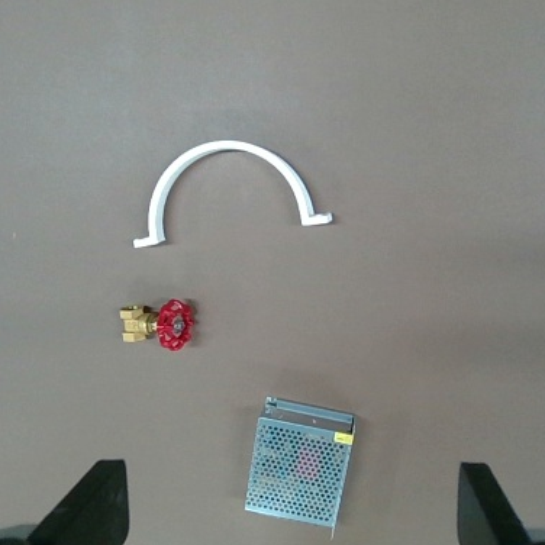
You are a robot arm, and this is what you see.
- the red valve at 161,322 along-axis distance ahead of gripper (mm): 392
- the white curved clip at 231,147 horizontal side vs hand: left
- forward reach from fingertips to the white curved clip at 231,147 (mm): 395
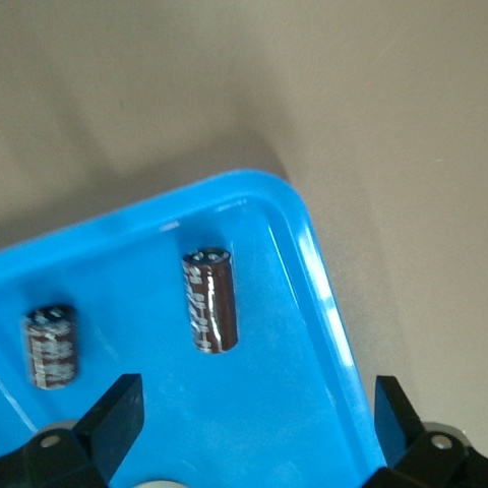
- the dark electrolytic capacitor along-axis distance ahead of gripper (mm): 72
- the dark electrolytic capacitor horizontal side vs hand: left
